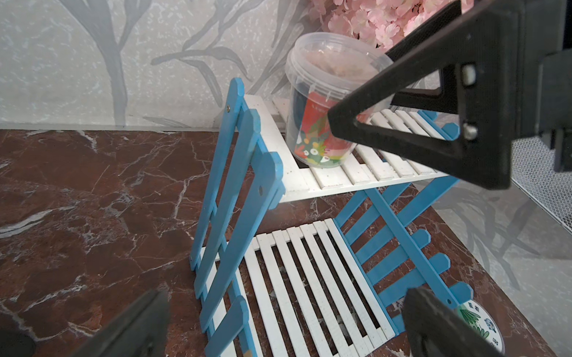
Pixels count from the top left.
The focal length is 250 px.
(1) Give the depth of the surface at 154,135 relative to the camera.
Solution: 51.3 cm
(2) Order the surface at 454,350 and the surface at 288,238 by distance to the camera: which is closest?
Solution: The surface at 454,350
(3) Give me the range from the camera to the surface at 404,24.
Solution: 39.1 cm
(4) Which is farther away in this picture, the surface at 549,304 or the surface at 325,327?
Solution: The surface at 549,304
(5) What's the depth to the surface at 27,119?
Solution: 43.7 cm
